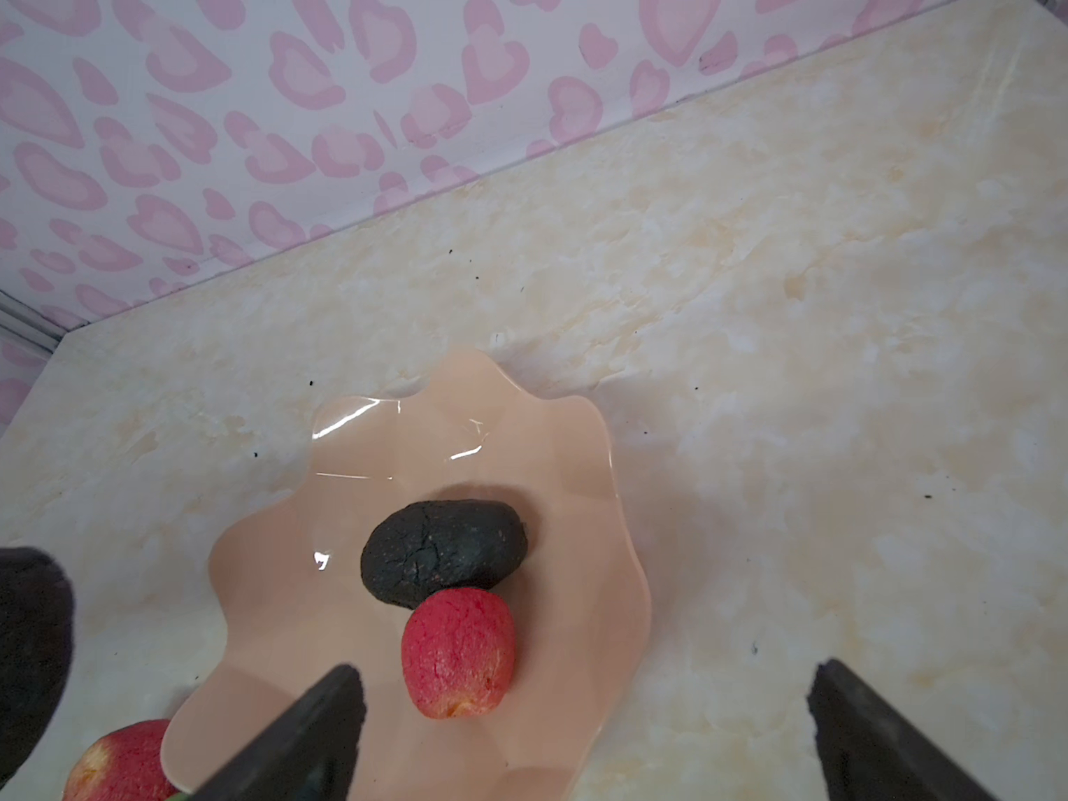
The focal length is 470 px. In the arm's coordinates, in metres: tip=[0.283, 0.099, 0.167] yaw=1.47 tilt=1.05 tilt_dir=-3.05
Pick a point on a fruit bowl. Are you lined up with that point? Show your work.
Fruit bowl: at (468, 776)
Spot straight below the gripper: (685, 709)
Offset right in the picture ≈ -0.099 m
Offset up in the picture ≈ -0.024 m
Picture right, in the arm's axes = (cos(yaw), sin(yaw)) = (cos(1.47), sin(1.47)) = (0.101, 0.995)
Picture up, in the arm's axes = (-sin(yaw), cos(yaw)) = (-0.995, 0.101)
Move = offset right * picture right + offset up * picture up = -0.099 * (0.101, 0.995) + (-0.024) * (-0.995, 0.101) = (0.014, -0.101) m
Goal = tip + move = (0.283, 0.099) + (0.014, -0.101) = (0.297, -0.002) m
Distance to move = sqrt(0.014^2 + (-0.101)^2) = 0.102 m
Lined up (within 0.02 m)? 0.102 >= 0.02, so no
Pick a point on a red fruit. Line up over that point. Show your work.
Red fruit: at (458, 642)
Spot straight below the gripper: (685, 709)
Offset right in the picture ≈ -0.091 m
Offset up in the picture ≈ 0.025 m
Picture right, in the arm's axes = (cos(yaw), sin(yaw)) = (cos(1.47), sin(1.47)) = (0.101, 0.995)
Picture up, in the arm's axes = (-sin(yaw), cos(yaw)) = (-0.995, 0.101)
Move = offset right * picture right + offset up * picture up = -0.091 * (0.101, 0.995) + 0.025 * (-0.995, 0.101) = (-0.034, -0.088) m
Goal = tip + move = (0.283, 0.099) + (-0.034, -0.088) = (0.249, 0.011) m
Distance to move = sqrt((-0.034)^2 + (-0.088)^2) = 0.094 m
Lined up to begin with (within 0.02 m)? 0.094 >= 0.02, so no
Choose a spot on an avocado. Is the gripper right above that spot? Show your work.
Avocado: at (440, 546)
Spot straight below the gripper: (685, 709)
Offset right in the picture ≈ -0.109 m
Offset up in the picture ≈ 0.068 m
Picture right, in the arm's axes = (cos(yaw), sin(yaw)) = (cos(1.47), sin(1.47)) = (0.101, 0.995)
Picture up, in the arm's axes = (-sin(yaw), cos(yaw)) = (-0.995, 0.101)
Move = offset right * picture right + offset up * picture up = -0.109 * (0.101, 0.995) + 0.068 * (-0.995, 0.101) = (-0.079, -0.102) m
Goal = tip + move = (0.283, 0.099) + (-0.079, -0.102) = (0.204, -0.003) m
Distance to move = sqrt((-0.079)^2 + (-0.102)^2) = 0.129 m
Lined up (within 0.02 m)? 0.129 >= 0.02, so no
